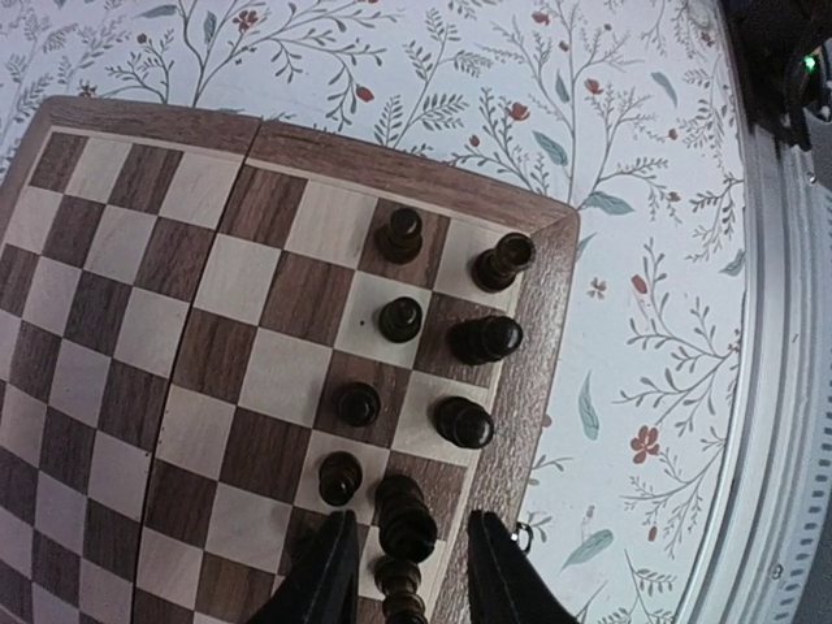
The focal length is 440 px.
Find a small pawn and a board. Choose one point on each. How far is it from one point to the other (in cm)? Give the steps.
Small pawn: pixel (498, 265), depth: about 14.5 cm
Board: pixel (198, 280), depth: about 15.8 cm
Gap across the image: about 11.2 cm
Depth gap = 15.8 - 14.5 = 1.3 cm
Total distance = sqrt(gap across the image^2 + depth gap^2) = sqrt(11.2^2 + 1.3^2) = 11.3 cm
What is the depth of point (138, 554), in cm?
13.7
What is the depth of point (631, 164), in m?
0.214
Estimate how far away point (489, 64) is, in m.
0.216
